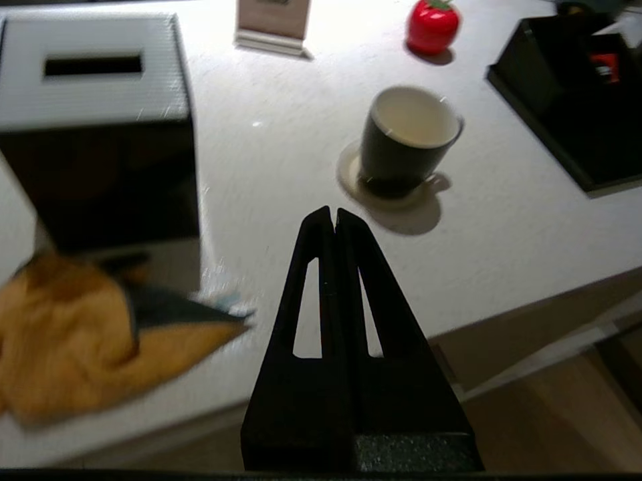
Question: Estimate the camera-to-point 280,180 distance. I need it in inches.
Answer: approximately 19.3 inches

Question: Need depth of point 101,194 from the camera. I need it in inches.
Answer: approximately 13.1 inches

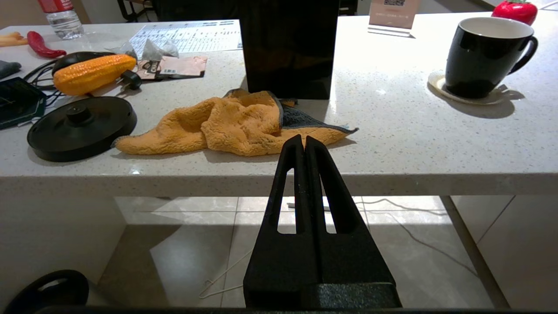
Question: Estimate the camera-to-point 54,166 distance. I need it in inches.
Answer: approximately 12.5 inches

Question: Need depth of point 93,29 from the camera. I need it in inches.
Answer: approximately 29.4 inches

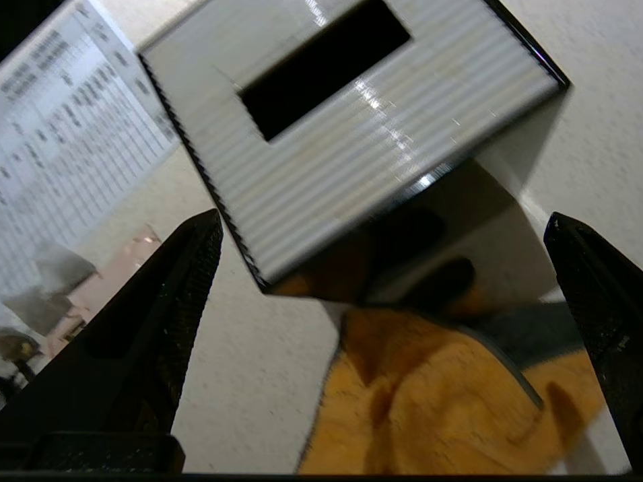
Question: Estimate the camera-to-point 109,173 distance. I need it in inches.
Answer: approximately 15.7 inches

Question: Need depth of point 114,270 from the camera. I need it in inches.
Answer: approximately 14.6 inches

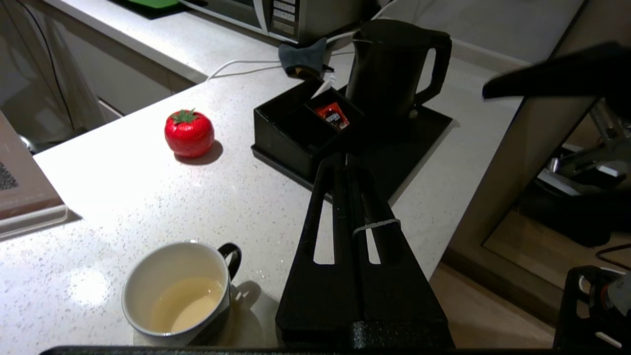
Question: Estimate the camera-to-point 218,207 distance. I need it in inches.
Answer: approximately 18.6 inches

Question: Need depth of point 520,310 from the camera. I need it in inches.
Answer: approximately 50.8 inches

